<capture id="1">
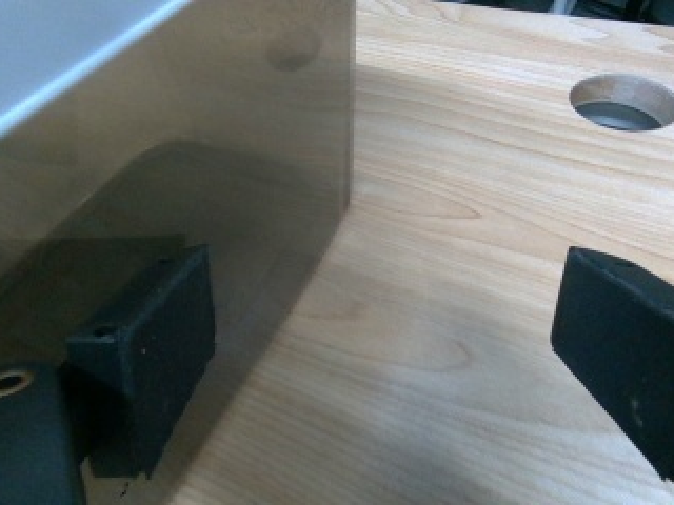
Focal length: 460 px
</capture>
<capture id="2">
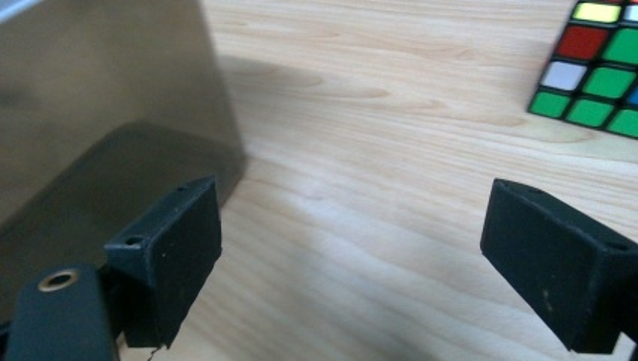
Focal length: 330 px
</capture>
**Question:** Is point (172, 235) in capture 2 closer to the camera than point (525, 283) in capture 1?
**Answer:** yes

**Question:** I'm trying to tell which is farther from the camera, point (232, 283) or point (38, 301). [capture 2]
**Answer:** point (232, 283)

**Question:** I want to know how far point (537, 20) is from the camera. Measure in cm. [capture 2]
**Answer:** 24.9 centimeters

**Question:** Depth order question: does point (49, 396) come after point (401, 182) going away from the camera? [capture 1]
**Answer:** no

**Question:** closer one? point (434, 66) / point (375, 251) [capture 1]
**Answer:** point (375, 251)

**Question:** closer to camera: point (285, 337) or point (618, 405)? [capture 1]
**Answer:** point (618, 405)

